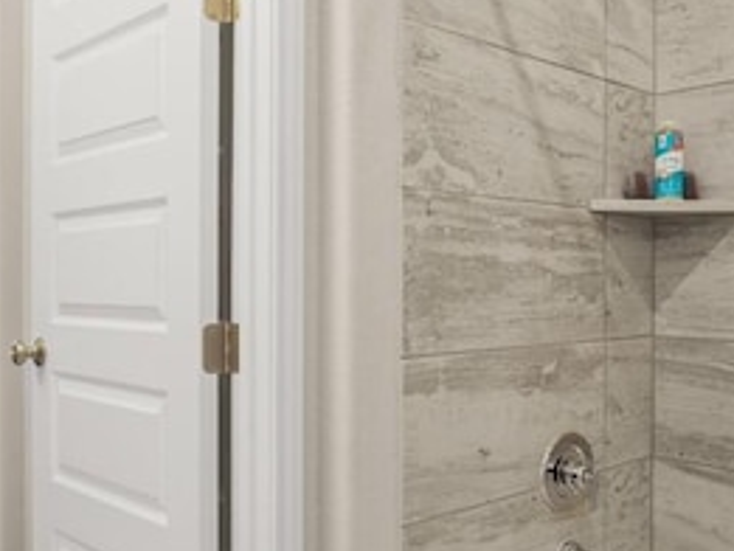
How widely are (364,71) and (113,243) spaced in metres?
0.68

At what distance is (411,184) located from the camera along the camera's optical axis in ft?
5.18

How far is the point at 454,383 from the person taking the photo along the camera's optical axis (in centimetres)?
164

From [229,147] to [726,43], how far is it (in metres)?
1.17

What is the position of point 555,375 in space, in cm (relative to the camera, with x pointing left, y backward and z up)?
(-42, -182, -22)

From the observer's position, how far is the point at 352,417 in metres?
1.51

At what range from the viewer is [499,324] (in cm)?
171

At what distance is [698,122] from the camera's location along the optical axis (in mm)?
1957

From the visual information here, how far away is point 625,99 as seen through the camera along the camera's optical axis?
197 centimetres

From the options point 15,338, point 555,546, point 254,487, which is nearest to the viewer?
point 254,487

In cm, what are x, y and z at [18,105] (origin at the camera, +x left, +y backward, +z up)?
(99, -274, 50)

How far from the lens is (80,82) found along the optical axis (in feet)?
6.64

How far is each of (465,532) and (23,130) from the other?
1.87 meters

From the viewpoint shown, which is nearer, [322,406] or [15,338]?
[322,406]

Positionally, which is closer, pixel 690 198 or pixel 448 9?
pixel 448 9

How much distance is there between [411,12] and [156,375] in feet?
2.75

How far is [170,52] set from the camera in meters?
1.69

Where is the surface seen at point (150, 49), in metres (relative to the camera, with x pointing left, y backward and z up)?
(0.40, -1.75, 0.44)

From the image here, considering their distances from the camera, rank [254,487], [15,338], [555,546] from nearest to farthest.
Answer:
1. [254,487]
2. [555,546]
3. [15,338]

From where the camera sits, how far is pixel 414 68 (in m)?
1.58

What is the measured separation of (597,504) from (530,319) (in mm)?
514

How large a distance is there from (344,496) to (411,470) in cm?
14
